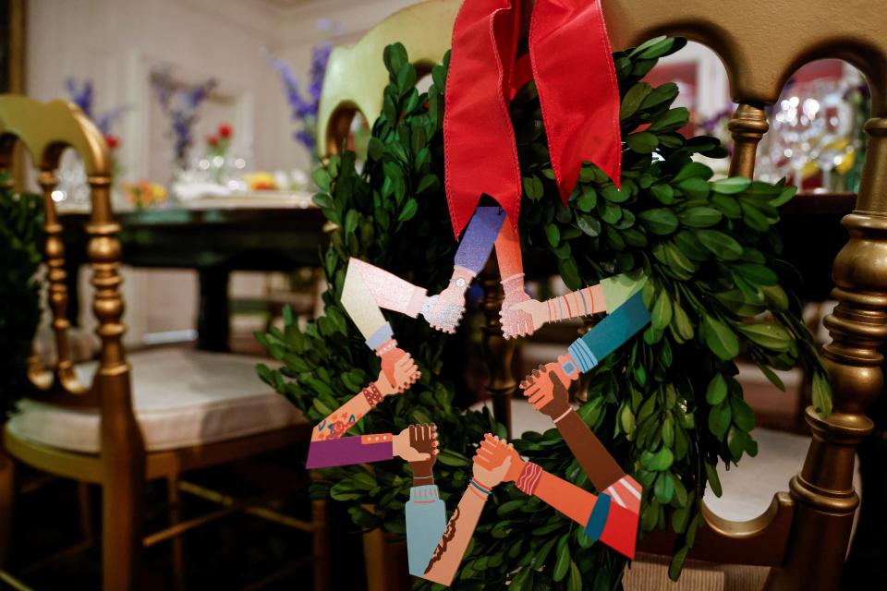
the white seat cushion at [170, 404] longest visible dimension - 38.0 centimetres
